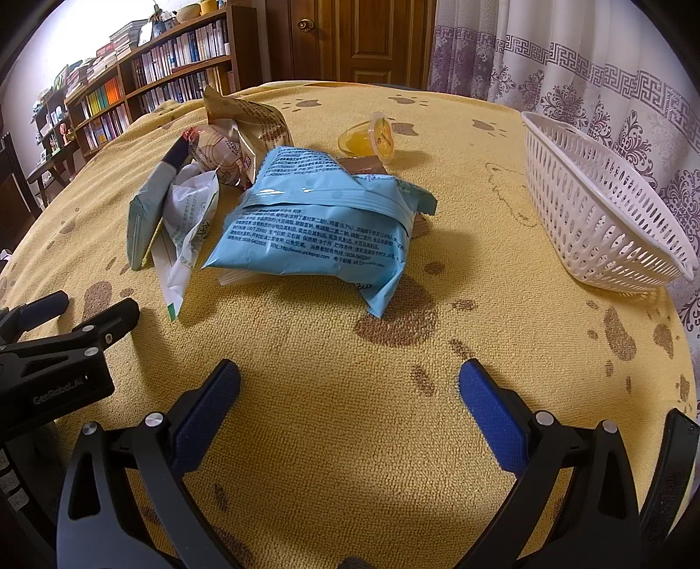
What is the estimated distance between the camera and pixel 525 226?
6.63 inches

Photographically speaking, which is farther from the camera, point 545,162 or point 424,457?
point 545,162

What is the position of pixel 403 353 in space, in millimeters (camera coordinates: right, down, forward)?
(25, 30, 116)

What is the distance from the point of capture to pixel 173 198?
0.132 meters

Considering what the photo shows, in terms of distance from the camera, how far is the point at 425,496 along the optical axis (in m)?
0.078

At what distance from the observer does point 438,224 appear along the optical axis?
166 mm

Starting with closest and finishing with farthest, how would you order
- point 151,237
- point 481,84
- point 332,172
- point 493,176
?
point 332,172, point 151,237, point 493,176, point 481,84

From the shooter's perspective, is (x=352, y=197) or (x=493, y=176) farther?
(x=493, y=176)

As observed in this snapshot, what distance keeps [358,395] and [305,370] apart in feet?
0.083

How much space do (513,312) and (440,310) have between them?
0.044m

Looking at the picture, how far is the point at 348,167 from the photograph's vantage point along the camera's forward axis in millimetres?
176

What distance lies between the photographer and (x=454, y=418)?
0.097 m

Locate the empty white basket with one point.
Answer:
[604,210]

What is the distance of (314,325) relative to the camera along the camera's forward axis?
0.126 m

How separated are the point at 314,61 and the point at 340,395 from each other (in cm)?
142.8

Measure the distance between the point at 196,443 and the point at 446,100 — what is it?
0.527m

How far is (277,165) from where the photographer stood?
0.413 feet

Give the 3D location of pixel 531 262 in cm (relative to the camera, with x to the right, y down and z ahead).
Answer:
(12.2, -1.6, 14.7)
